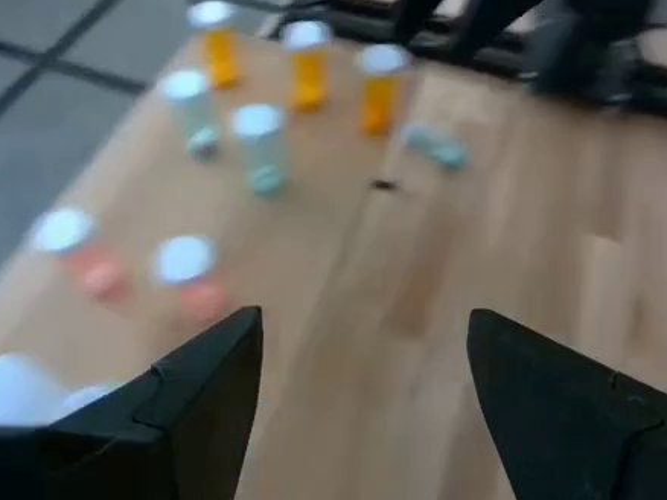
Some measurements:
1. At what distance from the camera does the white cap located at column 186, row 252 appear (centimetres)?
24.6
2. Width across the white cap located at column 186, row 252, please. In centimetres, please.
2.9
